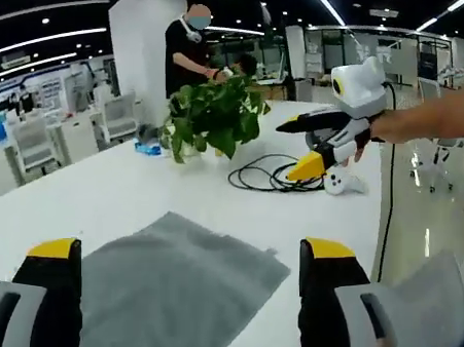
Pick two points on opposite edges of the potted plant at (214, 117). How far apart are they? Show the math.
True span ≈ 22.7 cm
Edges: (211, 82), (217, 150)
Span in pixels = √((217 − 211)² + (150 − 82)²) = 68 px
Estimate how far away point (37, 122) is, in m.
2.079
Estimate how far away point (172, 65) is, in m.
1.654
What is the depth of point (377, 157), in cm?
62.6
